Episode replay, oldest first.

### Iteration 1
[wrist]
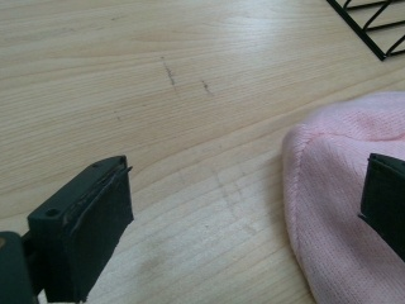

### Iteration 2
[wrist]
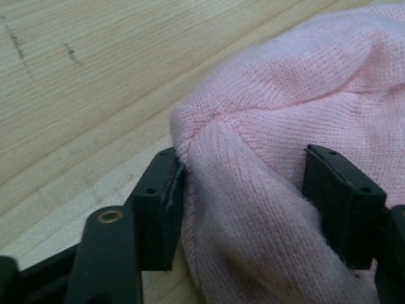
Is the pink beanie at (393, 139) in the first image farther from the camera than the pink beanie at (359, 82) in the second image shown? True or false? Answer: true

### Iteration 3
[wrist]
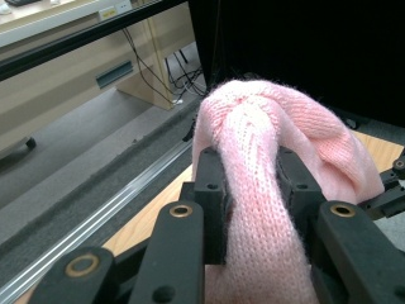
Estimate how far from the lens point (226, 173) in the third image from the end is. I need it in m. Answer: 0.165 meters
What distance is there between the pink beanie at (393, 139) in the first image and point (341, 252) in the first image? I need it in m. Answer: 0.072 meters
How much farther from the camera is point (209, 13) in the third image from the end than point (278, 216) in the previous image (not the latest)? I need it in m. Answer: 0.163 meters
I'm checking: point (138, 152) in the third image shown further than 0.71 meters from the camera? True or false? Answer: true
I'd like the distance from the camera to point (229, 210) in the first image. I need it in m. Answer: 0.153 meters
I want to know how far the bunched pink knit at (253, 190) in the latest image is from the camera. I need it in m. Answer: 0.081 meters
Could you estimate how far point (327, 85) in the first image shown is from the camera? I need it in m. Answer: 0.204 meters
